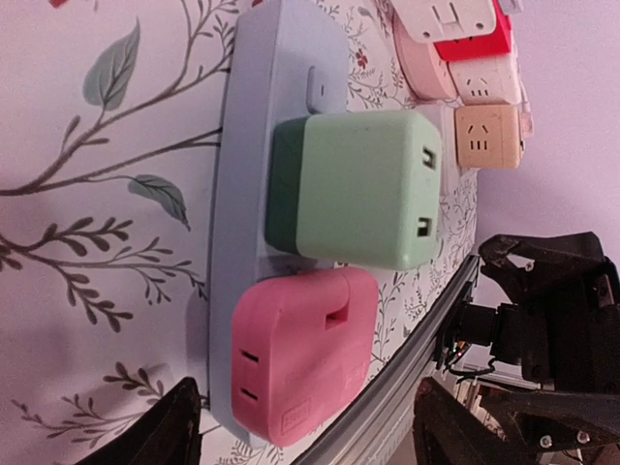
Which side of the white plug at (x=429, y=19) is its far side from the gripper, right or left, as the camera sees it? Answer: right
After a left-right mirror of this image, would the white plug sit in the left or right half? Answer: left
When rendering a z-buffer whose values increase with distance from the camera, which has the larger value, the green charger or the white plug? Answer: the white plug
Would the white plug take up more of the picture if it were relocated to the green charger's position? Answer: yes
